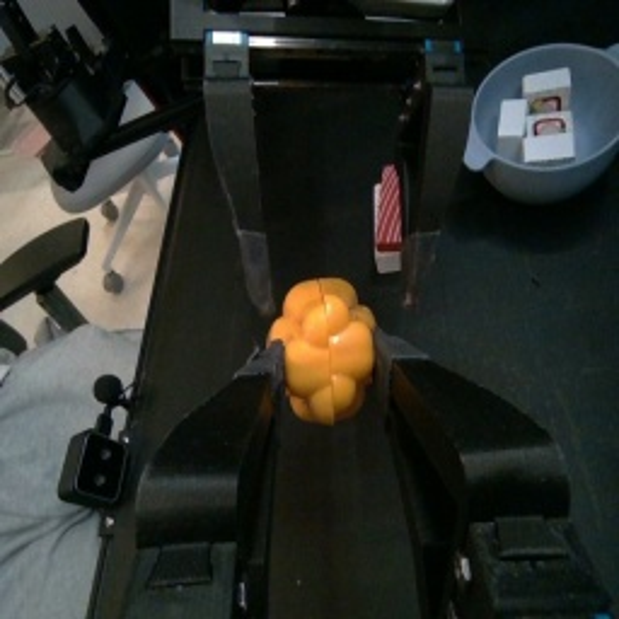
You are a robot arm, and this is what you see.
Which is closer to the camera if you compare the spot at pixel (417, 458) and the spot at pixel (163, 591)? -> the spot at pixel (163, 591)
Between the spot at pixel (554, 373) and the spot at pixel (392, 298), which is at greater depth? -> the spot at pixel (392, 298)
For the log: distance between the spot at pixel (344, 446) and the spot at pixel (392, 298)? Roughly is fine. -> 12 cm
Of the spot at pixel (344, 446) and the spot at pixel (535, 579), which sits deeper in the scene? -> the spot at pixel (344, 446)
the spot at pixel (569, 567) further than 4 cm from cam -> yes
